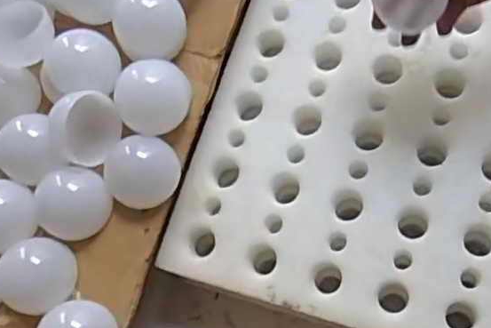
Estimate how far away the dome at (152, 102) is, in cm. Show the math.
Edge pixels: (113, 96), (191, 96)
True size ≈ 7.1 cm
Size in the image = 191 - 113 = 78 px
Focal length ≈ 620 px
Distance = focal length * true size / size in the image = 620 * 7.1 / 78 = 56.4 cm
